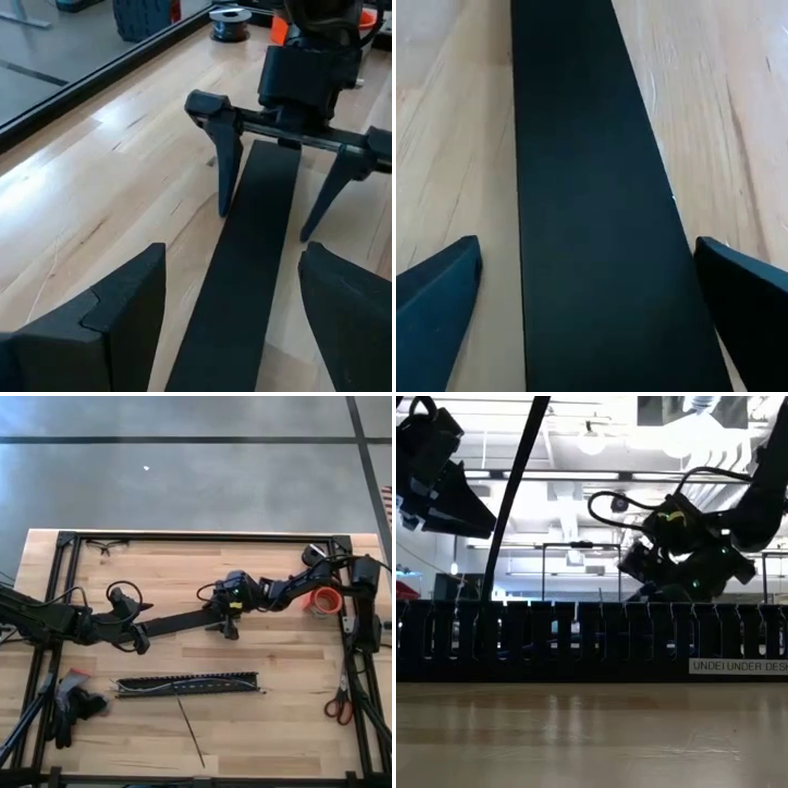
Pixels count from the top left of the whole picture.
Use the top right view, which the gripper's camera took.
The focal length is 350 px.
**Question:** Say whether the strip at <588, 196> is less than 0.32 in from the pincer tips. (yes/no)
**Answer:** No

